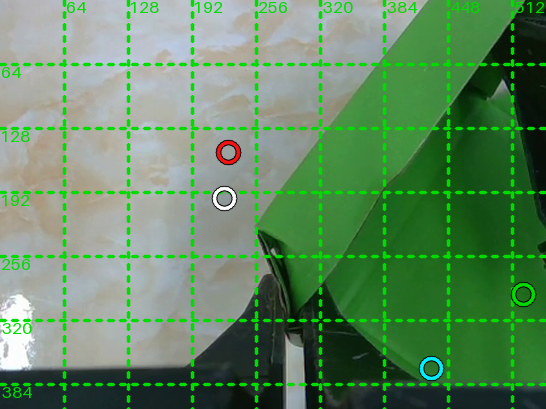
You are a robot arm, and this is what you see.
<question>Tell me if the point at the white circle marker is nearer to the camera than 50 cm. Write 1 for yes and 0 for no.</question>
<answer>1</answer>
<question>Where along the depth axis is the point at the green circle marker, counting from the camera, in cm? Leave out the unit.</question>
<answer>18.7</answer>
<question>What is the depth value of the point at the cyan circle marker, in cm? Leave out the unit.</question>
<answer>17.9</answer>
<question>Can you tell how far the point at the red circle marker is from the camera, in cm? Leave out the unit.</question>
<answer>19.7</answer>
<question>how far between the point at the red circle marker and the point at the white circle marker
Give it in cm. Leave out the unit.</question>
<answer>1.9</answer>
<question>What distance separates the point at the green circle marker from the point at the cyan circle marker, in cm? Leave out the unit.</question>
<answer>5.0</answer>
